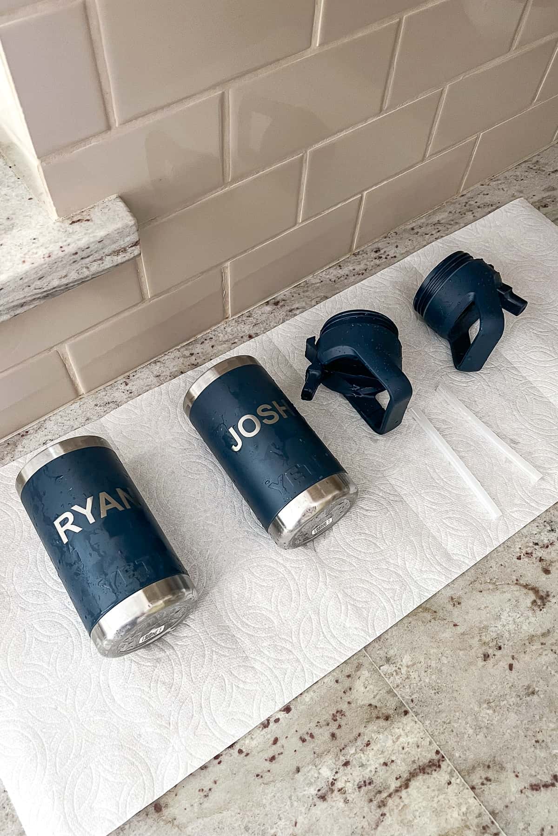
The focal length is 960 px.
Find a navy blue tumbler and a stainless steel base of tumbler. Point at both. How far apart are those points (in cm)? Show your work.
Navy blue tumbler: at (104, 544), depth ~ 58.3 cm
Stainless steel base of tumbler: at (144, 616), depth ~ 57.1 cm
Difference in the image plane ~ 4.8 cm
Depth difference = 58.3 - 57.1 = 1.2 cm
Distance = sqrt(difference in the image plane**2 + depth difference**2) = sqrt(4.8**2 + 1.2**2) = 4.9 cm
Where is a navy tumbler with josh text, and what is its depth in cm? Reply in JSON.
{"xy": [269, 451], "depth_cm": 62.7}
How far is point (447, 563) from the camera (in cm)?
66.1
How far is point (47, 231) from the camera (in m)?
0.59
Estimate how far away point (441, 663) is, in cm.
62.9
